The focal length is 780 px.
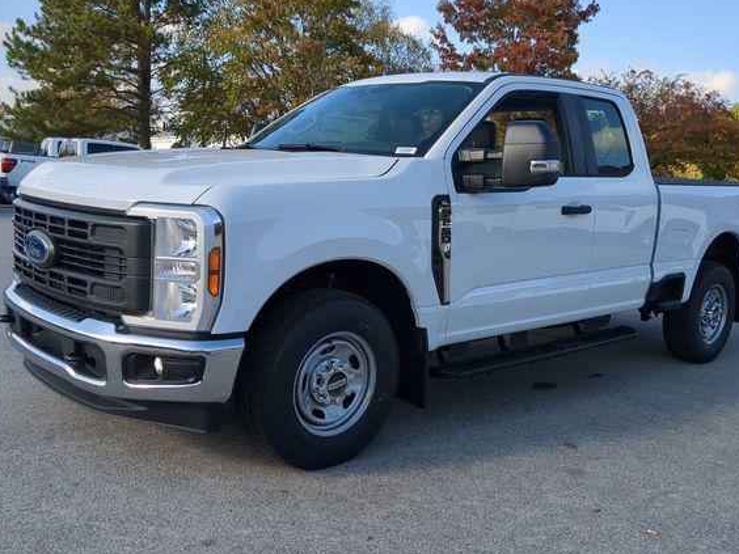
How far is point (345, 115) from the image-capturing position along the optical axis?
493 cm

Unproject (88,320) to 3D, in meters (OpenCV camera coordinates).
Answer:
(-1.29, 0.20, 3.62)

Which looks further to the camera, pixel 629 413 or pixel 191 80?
pixel 191 80

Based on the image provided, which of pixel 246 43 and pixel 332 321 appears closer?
pixel 332 321

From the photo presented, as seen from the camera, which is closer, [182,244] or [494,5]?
[182,244]

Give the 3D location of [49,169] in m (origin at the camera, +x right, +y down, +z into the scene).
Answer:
(-1.69, -0.57, 4.16)

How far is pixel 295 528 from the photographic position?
328cm

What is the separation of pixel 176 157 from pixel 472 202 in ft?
5.30

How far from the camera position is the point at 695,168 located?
3465 centimetres

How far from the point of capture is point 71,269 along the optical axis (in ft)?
12.3

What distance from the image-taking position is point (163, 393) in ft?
11.3

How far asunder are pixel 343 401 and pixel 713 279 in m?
3.79

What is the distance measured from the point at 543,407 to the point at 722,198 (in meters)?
2.58

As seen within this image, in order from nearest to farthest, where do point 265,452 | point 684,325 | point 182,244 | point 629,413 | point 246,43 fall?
1. point 182,244
2. point 265,452
3. point 629,413
4. point 684,325
5. point 246,43

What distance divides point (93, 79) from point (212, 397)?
33.1 metres

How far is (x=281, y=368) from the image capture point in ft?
11.8

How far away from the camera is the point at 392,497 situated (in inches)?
143

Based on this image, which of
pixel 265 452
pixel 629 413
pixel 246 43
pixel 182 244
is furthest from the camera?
pixel 246 43

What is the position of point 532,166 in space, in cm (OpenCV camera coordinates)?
(87, -58, 412)

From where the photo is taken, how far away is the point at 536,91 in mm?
5007

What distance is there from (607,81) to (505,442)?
26468mm

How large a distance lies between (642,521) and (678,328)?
3.18 metres

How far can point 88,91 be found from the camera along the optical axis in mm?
33968
